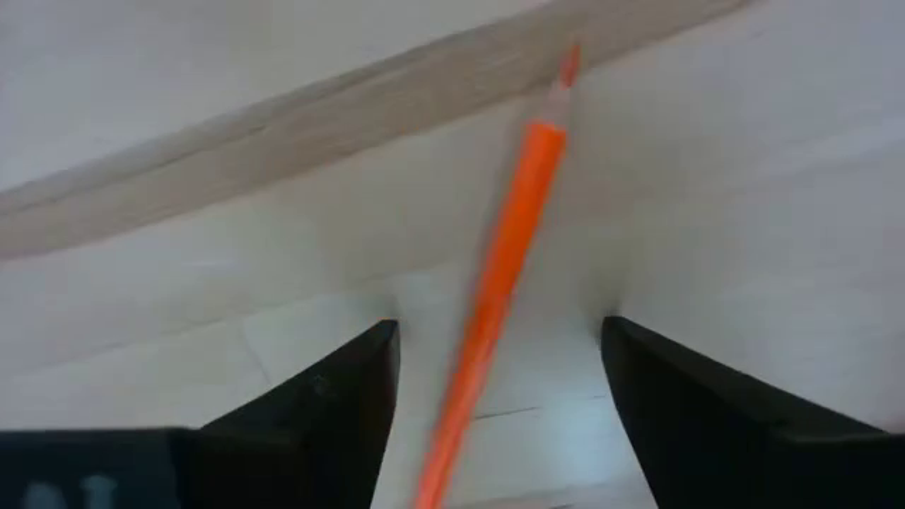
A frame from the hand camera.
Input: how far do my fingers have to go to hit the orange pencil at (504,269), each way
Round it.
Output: 0 centimeters to the right / 2 centimeters up / 0 centimeters back
